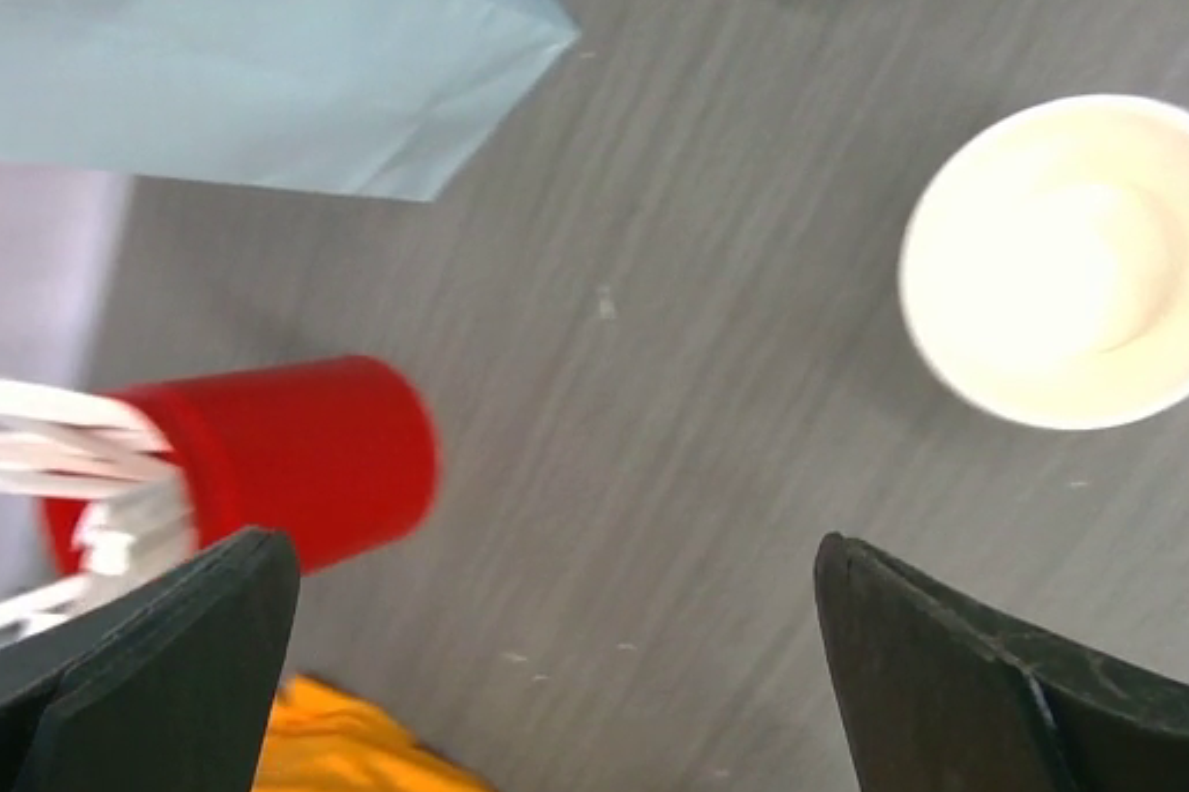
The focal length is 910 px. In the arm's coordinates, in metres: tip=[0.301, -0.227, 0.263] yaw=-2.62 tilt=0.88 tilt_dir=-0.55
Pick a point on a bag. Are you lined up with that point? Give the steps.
Bag: at (333, 35)
Spot straight below the gripper: (869, 406)
Offset right in the picture ≈ -0.157 m
Offset up in the picture ≈ 0.132 m
Picture right, in the arm's axes = (cos(yaw), sin(yaw)) = (cos(-2.62), sin(-2.62)) = (-0.867, -0.498)
Picture up, in the arm's axes = (-sin(yaw), cos(yaw)) = (0.498, -0.867)
Move = offset right · picture right + offset up · picture up = -0.157 · (-0.867, -0.498) + 0.132 · (0.498, -0.867) = (0.202, -0.036) m
Target = tip + move = (0.301, -0.227) + (0.202, -0.036) = (0.503, -0.263) m
Distance to move = √(0.202² + (-0.036)²) = 0.205 m
Lined up (within 0.02 m)? 0.205 ≥ 0.02, so no
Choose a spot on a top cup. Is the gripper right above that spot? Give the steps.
Top cup: at (1093, 250)
Spot straight below the gripper: (869, 406)
Offset right in the picture ≈ 0.076 m
Offset up in the picture ≈ 0.059 m
Picture right, in the arm's axes = (cos(yaw), sin(yaw)) = (cos(-2.62), sin(-2.62)) = (-0.867, -0.498)
Picture up, in the arm's axes = (-sin(yaw), cos(yaw)) = (0.498, -0.867)
Move = offset right · picture right + offset up · picture up = 0.076 · (-0.867, -0.498) + 0.059 · (0.498, -0.867) = (-0.037, -0.089) m
Target = tip + move = (0.301, -0.227) + (-0.037, -0.089) = (0.264, -0.316) m
Distance to move = √((-0.037)² + (-0.089)²) = 0.096 m
Lined up (within 0.02 m)? 0.096 ≥ 0.02, so no
